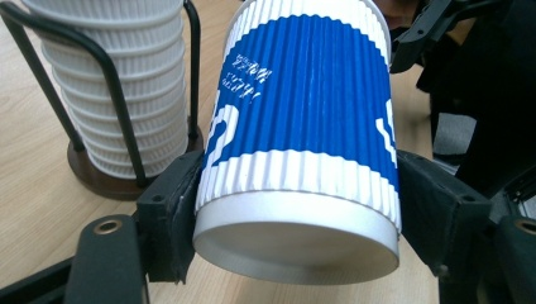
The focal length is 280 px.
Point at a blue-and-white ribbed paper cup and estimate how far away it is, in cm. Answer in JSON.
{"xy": [298, 212], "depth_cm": 5.6}
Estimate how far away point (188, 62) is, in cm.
35.2
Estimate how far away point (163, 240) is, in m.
0.067
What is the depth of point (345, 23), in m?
0.080
